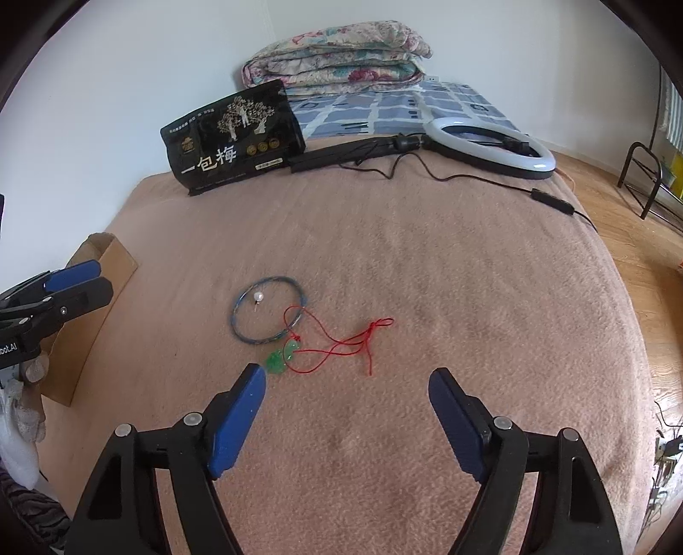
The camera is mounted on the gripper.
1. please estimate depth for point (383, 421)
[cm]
15.6 cm.
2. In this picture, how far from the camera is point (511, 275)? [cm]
20.4 cm.
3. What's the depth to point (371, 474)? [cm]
13.6 cm.
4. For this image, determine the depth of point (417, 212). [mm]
273 mm.
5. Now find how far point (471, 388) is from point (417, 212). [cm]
19.4 cm.
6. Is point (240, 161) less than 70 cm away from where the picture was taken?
Yes.
